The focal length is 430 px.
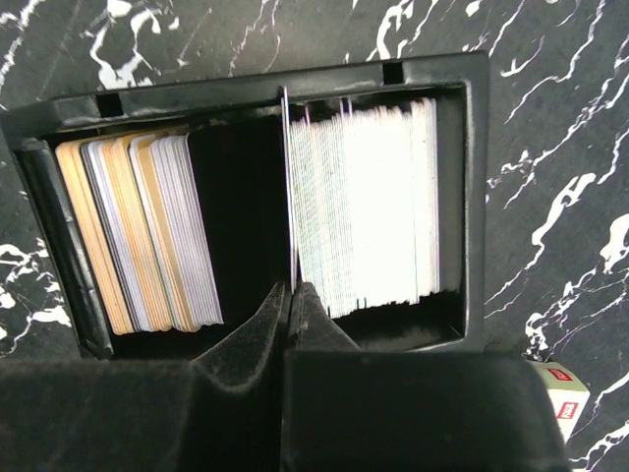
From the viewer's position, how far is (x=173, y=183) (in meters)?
0.173

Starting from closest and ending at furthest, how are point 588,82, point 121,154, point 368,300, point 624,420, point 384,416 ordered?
point 384,416
point 121,154
point 368,300
point 588,82
point 624,420

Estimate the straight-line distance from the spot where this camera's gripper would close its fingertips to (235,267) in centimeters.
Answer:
4.6

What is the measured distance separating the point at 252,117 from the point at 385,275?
88mm

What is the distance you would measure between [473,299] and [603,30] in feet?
0.540

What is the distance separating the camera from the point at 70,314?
7.13 inches

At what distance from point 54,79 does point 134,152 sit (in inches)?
2.60

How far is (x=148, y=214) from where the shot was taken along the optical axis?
6.93 inches

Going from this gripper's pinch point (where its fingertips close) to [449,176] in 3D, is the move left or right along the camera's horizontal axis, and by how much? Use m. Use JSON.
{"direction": "right", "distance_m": 0.064}

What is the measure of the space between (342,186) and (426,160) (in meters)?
0.038

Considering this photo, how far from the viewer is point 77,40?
18.9 centimetres

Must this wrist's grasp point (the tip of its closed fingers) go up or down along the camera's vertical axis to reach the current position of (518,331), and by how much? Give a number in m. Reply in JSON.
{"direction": "down", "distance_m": 0.044}

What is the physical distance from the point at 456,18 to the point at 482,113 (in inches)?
3.02

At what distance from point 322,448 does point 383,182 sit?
156mm

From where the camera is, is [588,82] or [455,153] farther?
[588,82]

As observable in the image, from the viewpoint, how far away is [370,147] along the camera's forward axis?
0.173m

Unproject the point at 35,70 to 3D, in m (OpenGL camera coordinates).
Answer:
(-0.125, 0.074, -0.190)

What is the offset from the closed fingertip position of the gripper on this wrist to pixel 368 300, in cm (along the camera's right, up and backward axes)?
(3.2, -1.0, -4.2)

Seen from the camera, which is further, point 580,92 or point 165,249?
point 580,92

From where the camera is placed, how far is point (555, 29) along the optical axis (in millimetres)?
221

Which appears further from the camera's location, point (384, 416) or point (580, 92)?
point (580, 92)

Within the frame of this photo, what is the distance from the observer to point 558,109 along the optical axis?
235mm

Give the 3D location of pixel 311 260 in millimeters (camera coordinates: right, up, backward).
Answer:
(-1, -10, -181)

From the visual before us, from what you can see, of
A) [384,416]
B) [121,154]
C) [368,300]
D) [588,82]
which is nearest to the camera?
[384,416]

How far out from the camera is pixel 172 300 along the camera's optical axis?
0.623 feet

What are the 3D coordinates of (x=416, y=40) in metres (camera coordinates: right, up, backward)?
(0.051, 0.097, -0.212)

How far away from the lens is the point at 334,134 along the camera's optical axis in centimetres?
16.9
